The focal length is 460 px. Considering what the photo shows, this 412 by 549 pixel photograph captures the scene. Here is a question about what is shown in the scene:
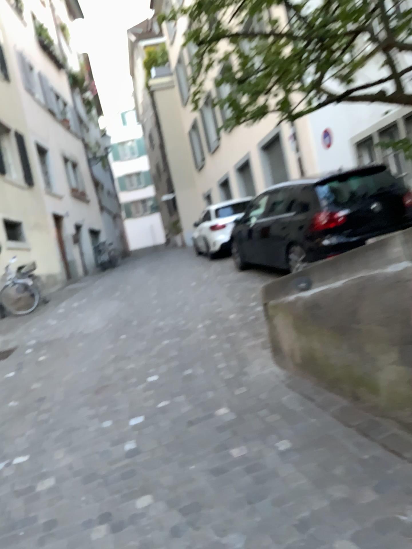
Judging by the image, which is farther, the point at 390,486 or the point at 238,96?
the point at 238,96

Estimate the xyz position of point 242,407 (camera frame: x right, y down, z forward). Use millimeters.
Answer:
(237, 879, 2918)

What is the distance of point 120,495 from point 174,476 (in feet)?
0.92

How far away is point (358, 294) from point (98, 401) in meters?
2.12

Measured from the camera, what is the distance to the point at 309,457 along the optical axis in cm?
229

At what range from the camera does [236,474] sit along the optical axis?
7.49 ft

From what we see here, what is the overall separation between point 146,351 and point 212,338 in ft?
2.18

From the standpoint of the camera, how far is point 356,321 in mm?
2615

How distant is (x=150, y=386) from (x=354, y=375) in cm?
162

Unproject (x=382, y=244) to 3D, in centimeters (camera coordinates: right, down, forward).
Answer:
(90, -12, 236)

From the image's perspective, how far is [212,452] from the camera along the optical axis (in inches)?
98.7

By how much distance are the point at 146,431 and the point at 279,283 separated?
4.45 feet

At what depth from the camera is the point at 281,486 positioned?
6.96ft

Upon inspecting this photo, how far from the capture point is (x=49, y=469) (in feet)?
8.91

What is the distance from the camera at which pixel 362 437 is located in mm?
2359

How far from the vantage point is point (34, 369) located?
15.4ft

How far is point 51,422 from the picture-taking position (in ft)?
11.0

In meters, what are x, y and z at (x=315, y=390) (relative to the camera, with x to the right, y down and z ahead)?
(0.70, 0.77, 2.92)

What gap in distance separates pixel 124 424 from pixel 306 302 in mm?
1450
